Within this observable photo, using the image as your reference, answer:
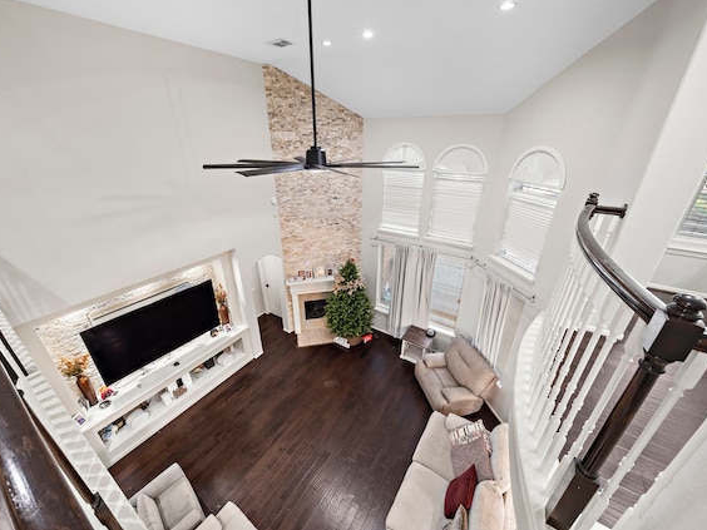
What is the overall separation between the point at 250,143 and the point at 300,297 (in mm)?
2999

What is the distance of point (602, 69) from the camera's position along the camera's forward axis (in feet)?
8.95

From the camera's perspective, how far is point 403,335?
239 inches

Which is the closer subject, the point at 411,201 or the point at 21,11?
the point at 21,11

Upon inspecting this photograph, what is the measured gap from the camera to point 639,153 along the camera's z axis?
231 centimetres

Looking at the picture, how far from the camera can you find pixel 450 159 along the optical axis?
4.82 m

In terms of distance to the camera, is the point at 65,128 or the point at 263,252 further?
the point at 263,252

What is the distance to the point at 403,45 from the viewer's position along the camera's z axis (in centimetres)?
315

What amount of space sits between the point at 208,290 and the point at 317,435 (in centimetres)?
287

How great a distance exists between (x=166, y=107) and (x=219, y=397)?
4.36 meters

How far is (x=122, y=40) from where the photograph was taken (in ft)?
9.63

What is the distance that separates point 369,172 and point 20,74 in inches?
176

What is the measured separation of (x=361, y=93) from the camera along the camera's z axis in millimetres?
4411

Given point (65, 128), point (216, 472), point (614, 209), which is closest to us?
point (614, 209)

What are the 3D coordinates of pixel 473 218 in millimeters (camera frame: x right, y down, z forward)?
(2053, -797, 4878)

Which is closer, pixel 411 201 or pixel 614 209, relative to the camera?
pixel 614 209

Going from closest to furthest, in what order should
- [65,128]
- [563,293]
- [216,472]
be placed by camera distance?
[563,293] < [65,128] < [216,472]

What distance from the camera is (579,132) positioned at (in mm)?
3012

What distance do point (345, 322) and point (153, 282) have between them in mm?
3317

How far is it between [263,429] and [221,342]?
1.62 m

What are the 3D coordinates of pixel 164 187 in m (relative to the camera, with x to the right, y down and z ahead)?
(-2.36, -0.97, 3.54)

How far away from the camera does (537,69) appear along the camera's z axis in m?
3.18

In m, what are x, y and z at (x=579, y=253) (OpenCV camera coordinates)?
(1.27, -0.06, 1.60)
